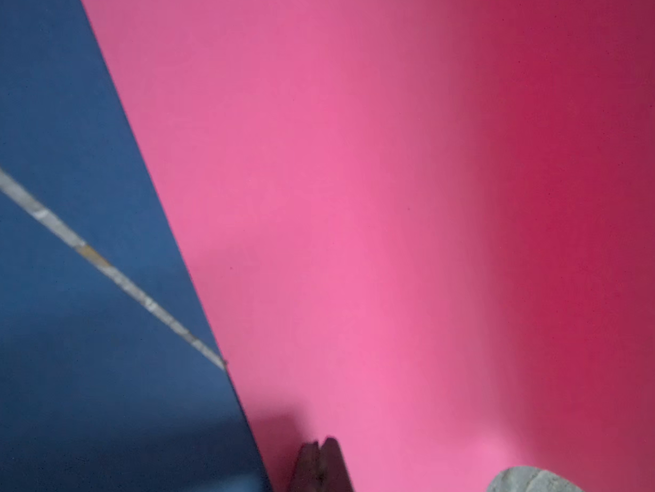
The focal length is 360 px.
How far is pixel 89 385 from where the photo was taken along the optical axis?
0.064 metres

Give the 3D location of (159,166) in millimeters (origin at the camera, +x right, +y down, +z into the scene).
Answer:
(-33, -15, 70)

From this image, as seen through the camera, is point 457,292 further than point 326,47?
Yes

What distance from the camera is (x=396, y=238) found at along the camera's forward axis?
106 mm

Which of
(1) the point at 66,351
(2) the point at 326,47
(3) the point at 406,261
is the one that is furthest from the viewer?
(3) the point at 406,261

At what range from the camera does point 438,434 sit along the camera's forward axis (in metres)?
0.129

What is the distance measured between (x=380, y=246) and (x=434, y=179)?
26mm

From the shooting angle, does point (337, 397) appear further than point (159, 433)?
Yes

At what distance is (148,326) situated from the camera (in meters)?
0.069

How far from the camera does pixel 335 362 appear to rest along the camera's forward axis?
0.097 meters

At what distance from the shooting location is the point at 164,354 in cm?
7.1

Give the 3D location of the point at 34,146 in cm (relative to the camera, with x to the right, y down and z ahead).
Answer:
(-5.0, -1.6, 6.1)

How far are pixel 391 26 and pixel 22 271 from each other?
3.73 inches

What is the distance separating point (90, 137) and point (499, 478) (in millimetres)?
201

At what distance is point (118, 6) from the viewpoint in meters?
0.065

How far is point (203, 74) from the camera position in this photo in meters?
0.073

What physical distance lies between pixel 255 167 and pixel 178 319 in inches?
1.35

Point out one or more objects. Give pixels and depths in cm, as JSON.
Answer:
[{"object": "paper", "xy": [426, 202], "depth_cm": 10.9}]
